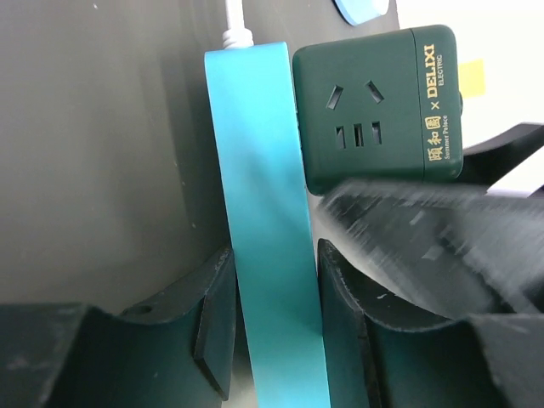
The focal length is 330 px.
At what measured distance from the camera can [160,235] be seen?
122 mm

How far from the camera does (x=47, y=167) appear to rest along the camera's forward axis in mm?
92

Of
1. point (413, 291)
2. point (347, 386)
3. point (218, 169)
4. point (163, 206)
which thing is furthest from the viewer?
point (218, 169)

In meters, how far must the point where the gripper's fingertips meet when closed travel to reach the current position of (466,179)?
0.11

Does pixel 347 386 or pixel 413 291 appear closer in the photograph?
pixel 347 386

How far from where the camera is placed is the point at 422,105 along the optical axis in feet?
0.38

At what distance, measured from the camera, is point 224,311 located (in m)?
0.11

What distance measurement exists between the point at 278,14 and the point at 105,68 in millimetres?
121

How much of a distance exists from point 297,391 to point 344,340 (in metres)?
0.06

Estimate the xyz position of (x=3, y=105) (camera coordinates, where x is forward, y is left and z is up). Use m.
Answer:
(0.085, 0.070, 0.026)

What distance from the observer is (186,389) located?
71 millimetres

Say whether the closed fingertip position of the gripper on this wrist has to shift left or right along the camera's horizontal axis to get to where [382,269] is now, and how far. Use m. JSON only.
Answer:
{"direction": "right", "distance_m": 0.032}

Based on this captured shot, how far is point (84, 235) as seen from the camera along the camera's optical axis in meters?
0.10

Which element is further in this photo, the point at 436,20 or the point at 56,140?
the point at 436,20

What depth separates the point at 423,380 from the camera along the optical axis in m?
0.04

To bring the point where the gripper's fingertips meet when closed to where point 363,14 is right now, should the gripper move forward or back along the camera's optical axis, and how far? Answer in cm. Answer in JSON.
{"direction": "forward", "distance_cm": 13.6}

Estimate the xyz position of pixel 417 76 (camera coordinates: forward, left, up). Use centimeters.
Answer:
(11.4, -4.9, 4.4)

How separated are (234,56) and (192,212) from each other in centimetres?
6.1

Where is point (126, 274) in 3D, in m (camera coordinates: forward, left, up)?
(0.110, 0.050, -0.023)

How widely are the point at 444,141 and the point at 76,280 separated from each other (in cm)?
12.9

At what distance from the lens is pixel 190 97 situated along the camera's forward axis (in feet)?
0.45

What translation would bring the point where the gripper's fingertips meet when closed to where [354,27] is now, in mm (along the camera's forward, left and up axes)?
(141, -67, 175)

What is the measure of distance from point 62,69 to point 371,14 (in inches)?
10.91

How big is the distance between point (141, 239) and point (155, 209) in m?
0.01

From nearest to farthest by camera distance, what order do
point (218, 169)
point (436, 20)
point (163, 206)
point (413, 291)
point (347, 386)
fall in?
point (347, 386), point (413, 291), point (163, 206), point (218, 169), point (436, 20)

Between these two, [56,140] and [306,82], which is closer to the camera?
[56,140]

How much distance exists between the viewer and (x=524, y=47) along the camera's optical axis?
17.43 inches
